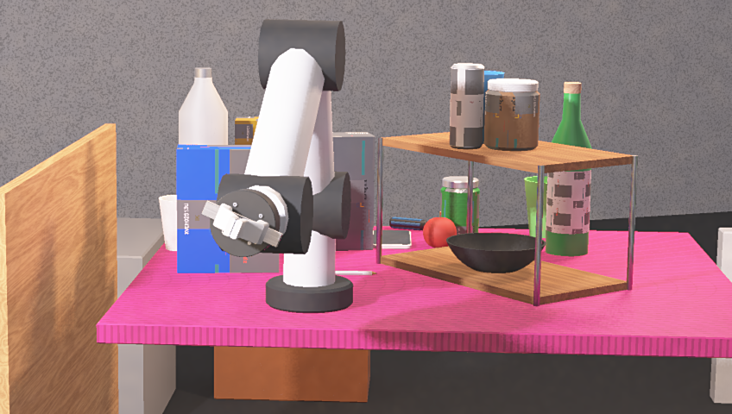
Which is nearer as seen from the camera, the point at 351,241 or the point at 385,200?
the point at 351,241

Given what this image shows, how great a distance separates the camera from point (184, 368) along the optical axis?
450.0 centimetres

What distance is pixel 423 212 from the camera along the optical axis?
6.627m

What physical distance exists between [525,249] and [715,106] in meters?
4.677

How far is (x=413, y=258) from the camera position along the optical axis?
2.768 m

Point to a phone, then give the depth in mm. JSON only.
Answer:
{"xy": [394, 240], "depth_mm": 2951}

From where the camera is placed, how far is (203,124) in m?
2.894

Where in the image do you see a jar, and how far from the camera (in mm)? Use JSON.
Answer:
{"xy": [512, 115], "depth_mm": 2590}

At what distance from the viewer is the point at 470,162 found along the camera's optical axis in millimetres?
2878

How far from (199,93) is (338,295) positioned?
2.093ft

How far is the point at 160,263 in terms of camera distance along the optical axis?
9.038 ft

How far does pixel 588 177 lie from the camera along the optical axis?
2861mm

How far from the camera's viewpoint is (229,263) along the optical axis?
268.2 cm

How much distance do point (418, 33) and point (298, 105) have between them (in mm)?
4327

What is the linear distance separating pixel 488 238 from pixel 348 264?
24.0 cm

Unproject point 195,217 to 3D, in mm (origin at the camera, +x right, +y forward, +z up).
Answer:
(-277, 2665, -18)

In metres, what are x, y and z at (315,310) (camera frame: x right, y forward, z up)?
(-0.074, 2.409, -0.152)

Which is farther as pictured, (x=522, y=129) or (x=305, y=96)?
(x=522, y=129)
